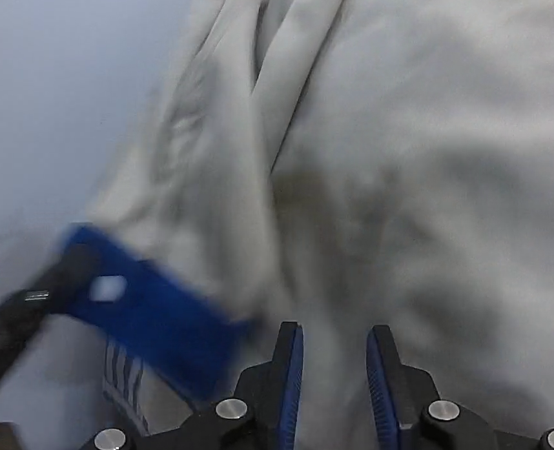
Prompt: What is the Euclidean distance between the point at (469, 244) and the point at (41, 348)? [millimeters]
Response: about 441 millimeters

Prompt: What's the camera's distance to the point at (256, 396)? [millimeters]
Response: about 86 millimeters

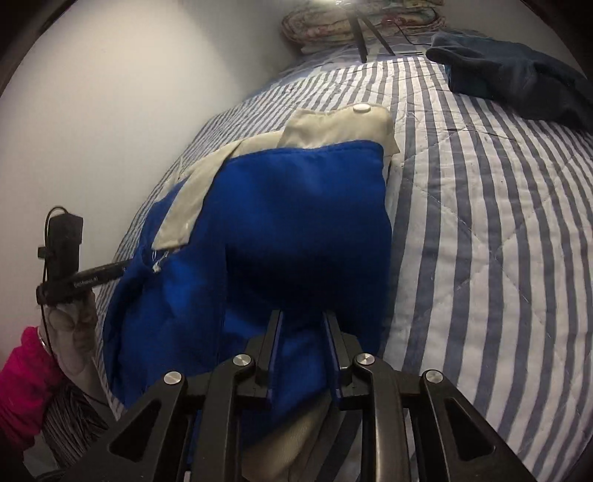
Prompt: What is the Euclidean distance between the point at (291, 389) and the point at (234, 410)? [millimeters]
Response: about 56 millimeters

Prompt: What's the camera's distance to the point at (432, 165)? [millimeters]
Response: about 164 millimeters

